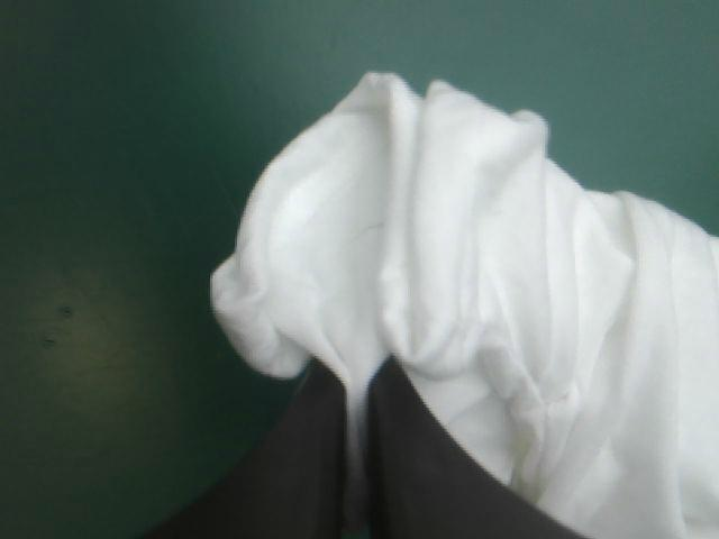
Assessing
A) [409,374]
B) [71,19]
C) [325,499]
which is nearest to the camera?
[325,499]

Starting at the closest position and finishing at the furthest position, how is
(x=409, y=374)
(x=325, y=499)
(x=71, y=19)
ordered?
(x=325, y=499) < (x=409, y=374) < (x=71, y=19)

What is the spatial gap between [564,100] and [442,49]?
4.8 cm

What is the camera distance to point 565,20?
19.6 centimetres

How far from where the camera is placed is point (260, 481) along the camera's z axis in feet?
0.23

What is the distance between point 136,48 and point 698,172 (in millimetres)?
207

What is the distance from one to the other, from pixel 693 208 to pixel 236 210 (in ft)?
0.56

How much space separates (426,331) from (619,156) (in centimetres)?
14.1

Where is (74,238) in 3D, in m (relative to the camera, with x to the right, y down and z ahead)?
(-0.100, -0.001, 0.199)

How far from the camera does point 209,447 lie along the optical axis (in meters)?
0.22

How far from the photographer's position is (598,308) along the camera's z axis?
0.490ft

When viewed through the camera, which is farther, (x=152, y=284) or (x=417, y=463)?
(x=152, y=284)

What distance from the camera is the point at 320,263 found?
113 millimetres

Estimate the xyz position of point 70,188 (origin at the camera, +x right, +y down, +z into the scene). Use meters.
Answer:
(-0.099, -0.019, 0.195)

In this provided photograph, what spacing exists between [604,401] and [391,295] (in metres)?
0.07

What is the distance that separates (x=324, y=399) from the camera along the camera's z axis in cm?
9.3

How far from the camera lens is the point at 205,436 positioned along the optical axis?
216 millimetres

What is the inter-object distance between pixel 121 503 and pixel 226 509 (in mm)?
186

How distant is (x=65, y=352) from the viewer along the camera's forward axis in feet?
0.68

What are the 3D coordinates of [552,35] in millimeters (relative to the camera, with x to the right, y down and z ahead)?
(69, -73, 197)

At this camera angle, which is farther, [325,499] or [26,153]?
[26,153]

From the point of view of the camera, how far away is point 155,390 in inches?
8.35
